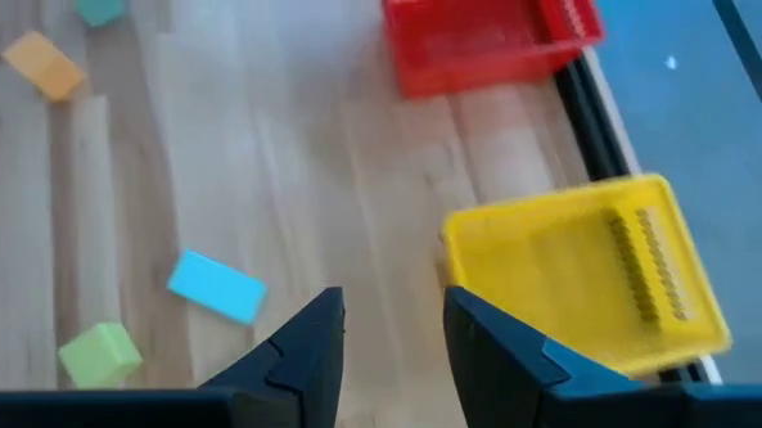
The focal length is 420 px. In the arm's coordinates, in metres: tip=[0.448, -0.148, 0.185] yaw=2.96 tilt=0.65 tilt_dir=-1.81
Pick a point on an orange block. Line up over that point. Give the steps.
Orange block: pixel (46, 64)
Going straight down, the gripper lands at: (361, 338)
Error right in the image ≈ -0.230 m
Error up in the image ≈ 0.186 m
Image right, in the arm's axes = (cos(yaw), sin(yaw)) = (cos(2.96), sin(2.96)) = (-0.984, 0.181)
Image up, in the arm's axes = (-sin(yaw), cos(yaw)) = (-0.181, -0.984)
Move = error right × image right + error up × image up = -0.230 × (-0.984, 0.181) + 0.186 × (-0.181, -0.984) = (0.193, -0.225) m
New position = tip + move = (0.448, -0.148) + (0.193, -0.225) = (0.641, -0.373) m
Length of the move = √(0.193² + (-0.225)²) = 0.296 m
Lined up already (within 0.02 m)? 0.296 ≥ 0.02, so no
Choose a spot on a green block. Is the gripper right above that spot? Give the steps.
Green block: pixel (100, 350)
Going straight down, the gripper lands at: (361, 338)
Error right in the image ≈ -0.161 m
Error up in the image ≈ -0.010 m
Image right, in the arm's axes = (cos(yaw), sin(yaw)) = (cos(2.96), sin(2.96)) = (-0.984, 0.181)
Image up, in the arm's axes = (-sin(yaw), cos(yaw)) = (-0.181, -0.984)
Move = error right × image right + error up × image up = -0.161 × (-0.984, 0.181) + (-0.010) × (-0.181, -0.984) = (0.160, -0.019) m
New position = tip + move = (0.448, -0.148) + (0.160, -0.019) = (0.608, -0.167) m
Length of the move = √(0.160² + (-0.019)²) = 0.161 m
Lined up (within 0.02 m)? 0.161 ≥ 0.02, so no
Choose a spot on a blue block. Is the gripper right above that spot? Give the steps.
Blue block: pixel (216, 285)
Going straight down, the gripper lands at: (361, 338)
Error right in the image ≈ -0.100 m
Error up in the image ≈ 0.033 m
Image right, in the arm's axes = (cos(yaw), sin(yaw)) = (cos(2.96), sin(2.96)) = (-0.984, 0.181)
Image up, in the arm's axes = (-sin(yaw), cos(yaw)) = (-0.181, -0.984)
Move = error right × image right + error up × image up = -0.100 × (-0.984, 0.181) + 0.033 × (-0.181, -0.984) = (0.092, -0.051) m
New position = tip + move = (0.448, -0.148) + (0.092, -0.051) = (0.540, -0.199) m
Length of the move = √(0.092² + (-0.051)²) = 0.105 m
Lined up (within 0.02 m)? 0.105 ≥ 0.02, so no
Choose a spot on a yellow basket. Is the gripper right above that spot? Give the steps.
Yellow basket: pixel (557, 244)
Going straight down, the gripper lands at: (361, 338)
Error right in the image ≈ 0.146 m
Error up in the image ≈ 0.068 m
Image right, in the arm's axes = (cos(yaw), sin(yaw)) = (cos(2.96), sin(2.96)) = (-0.984, 0.181)
Image up, in the arm's axes = (-sin(yaw), cos(yaw)) = (-0.181, -0.984)
Move = error right × image right + error up × image up = 0.146 × (-0.984, 0.181) + 0.068 × (-0.181, -0.984) = (-0.156, -0.040) m
New position = tip + move = (0.448, -0.148) + (-0.156, -0.040) = (0.292, -0.188) m
Length of the move = √((-0.156)² + (-0.040)²) = 0.161 m
Lined up (within 0.02 m)? 0.161 ≥ 0.02, so no
